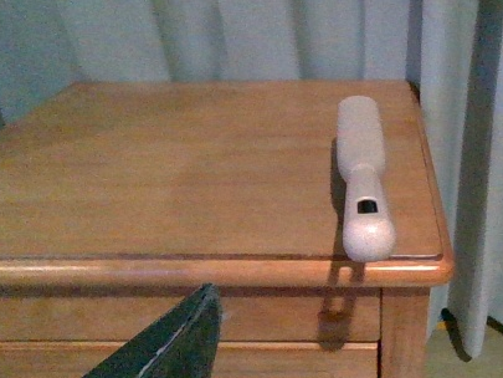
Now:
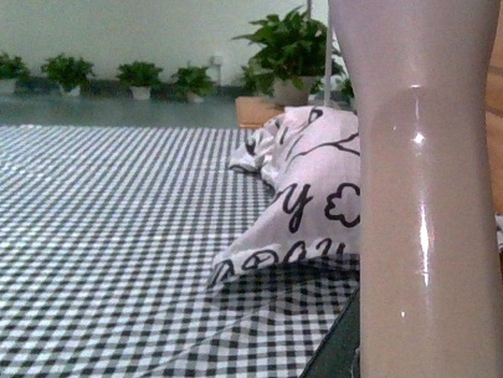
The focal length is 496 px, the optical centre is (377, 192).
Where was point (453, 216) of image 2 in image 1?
moved
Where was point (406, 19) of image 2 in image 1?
moved
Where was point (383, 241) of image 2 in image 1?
moved
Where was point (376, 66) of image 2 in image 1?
moved
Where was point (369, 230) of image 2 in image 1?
moved
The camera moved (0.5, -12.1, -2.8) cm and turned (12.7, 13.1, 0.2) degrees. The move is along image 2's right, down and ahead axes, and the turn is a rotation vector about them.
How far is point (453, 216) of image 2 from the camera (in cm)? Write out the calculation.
Match in image 1: it moved, so can't triangulate
Depth ≈ 8.1 cm
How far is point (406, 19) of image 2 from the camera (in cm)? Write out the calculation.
Match in image 1: it moved, so can't triangulate
Depth ≈ 9.5 cm
